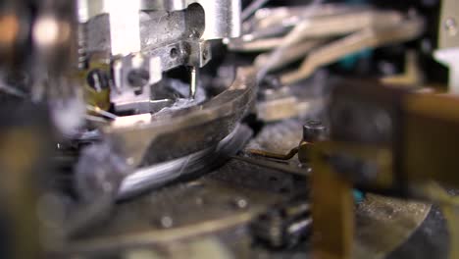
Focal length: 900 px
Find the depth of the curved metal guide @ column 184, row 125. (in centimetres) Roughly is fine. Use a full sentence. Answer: Looking through the camera, the curved metal guide @ column 184, row 125 is about 27 centimetres away.
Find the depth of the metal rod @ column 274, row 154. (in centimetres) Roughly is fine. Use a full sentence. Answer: Looking through the camera, the metal rod @ column 274, row 154 is about 32 centimetres away.
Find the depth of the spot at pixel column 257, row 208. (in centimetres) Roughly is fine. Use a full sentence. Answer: Looking through the camera, the spot at pixel column 257, row 208 is about 26 centimetres away.
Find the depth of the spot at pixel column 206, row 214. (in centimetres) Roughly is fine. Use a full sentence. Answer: Looking through the camera, the spot at pixel column 206, row 214 is about 26 centimetres away.
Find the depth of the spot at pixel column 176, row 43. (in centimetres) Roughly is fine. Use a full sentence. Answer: Looking through the camera, the spot at pixel column 176, row 43 is about 32 centimetres away.
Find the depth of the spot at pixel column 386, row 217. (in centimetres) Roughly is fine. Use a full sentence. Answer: Looking through the camera, the spot at pixel column 386, row 217 is about 29 centimetres away.
